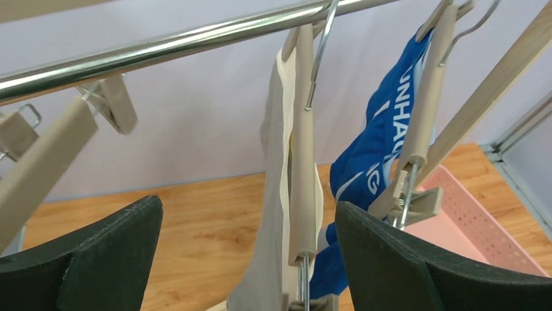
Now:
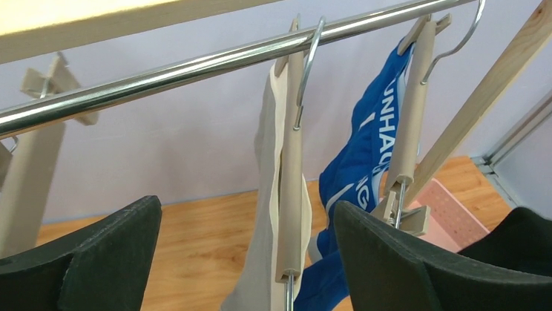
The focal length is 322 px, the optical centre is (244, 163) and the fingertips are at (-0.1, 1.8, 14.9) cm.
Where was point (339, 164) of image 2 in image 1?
[351, 153]
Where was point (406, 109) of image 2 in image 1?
[423, 91]
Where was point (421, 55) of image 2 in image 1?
[440, 38]
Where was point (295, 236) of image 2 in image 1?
[308, 220]
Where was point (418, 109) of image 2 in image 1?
[434, 90]
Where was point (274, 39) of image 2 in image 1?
[286, 9]
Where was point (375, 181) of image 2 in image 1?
[386, 166]
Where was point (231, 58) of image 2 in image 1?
[239, 27]
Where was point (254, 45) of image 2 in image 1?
[263, 15]
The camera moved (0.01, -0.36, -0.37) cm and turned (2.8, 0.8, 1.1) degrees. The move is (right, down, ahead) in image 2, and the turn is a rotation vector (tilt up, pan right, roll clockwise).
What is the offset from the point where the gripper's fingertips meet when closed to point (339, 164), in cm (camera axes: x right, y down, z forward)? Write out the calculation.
In image 1: (351, 153)
Lens distortion: small
Corrected for the turn = (351, 153) rotated by (-2.8, -0.8, -1.1) degrees = (346, 167)
Disparity in x = 346 - 339 = 7 px, too small to triangulate
Depth by eye: about 35.0 cm
Right of the camera = (x - centre x) * depth / focal length = (339 - 244) * 35.0 / 322 = 10.3 cm
Down from the camera = (y - centre y) * depth / focal length = (164 - 163) * 35.0 / 322 = 0.1 cm
Offset = (right, down, depth) - fingertips = (10.3, 0.1, 35.0) - (-0.1, 1.8, 14.9) = (10.4, -1.7, 20.1) cm
Is that point where the fingertips would close? no
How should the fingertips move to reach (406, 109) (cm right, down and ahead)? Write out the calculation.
In image 1: (423, 91)
Lens distortion: small
Corrected for the turn = (423, 91) rotated by (-2.8, -0.8, -1.1) degrees = (414, 105)
Disparity in x = 414 - 406 = 8 px, too small to triangulate
Depth by eye: about 25.1 cm
Right of the camera: about 12.8 cm
Down from the camera: about -4.3 cm
Offset = (right, down, depth) - fingertips = (12.8, -4.3, 25.1) - (-0.1, 1.8, 14.9) = (12.9, -6.1, 10.2) cm
Is that point where the fingertips would close? no
